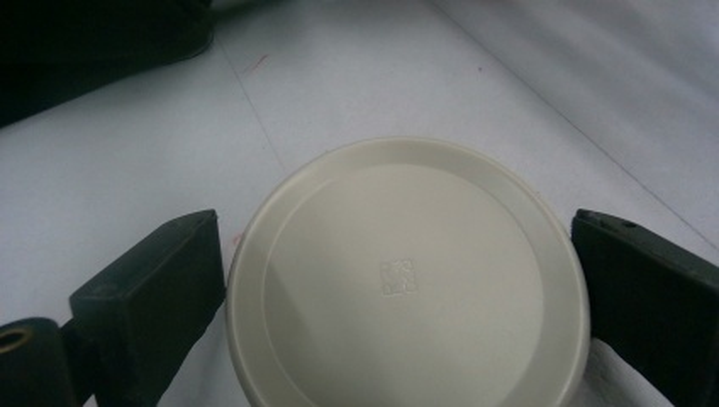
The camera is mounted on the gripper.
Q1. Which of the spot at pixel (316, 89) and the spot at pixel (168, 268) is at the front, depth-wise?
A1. the spot at pixel (168, 268)

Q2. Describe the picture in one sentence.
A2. A round, cream-coloured object like a lid, with a small square mark in its middle, sits between two dark gripper jaws above a whitish surface with thin lines.

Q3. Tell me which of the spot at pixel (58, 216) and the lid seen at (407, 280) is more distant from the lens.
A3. the spot at pixel (58, 216)

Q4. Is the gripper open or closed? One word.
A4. Open

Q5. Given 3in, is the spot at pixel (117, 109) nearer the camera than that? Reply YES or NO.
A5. NO

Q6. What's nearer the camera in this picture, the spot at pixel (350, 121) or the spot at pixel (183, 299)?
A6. the spot at pixel (183, 299)

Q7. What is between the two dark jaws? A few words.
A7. A round, pale lid-like object

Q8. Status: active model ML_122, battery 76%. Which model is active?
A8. ML_122

